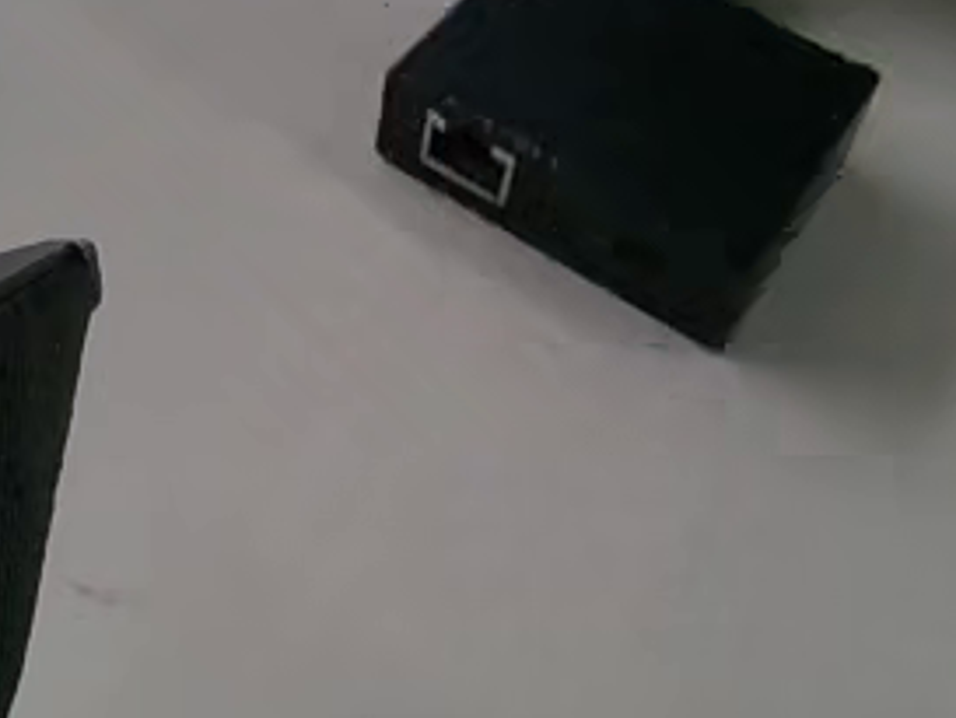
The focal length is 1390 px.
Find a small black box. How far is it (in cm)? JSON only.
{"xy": [597, 103], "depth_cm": 20.4}
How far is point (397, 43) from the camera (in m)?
0.23
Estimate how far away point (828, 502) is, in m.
0.19
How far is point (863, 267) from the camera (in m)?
0.21
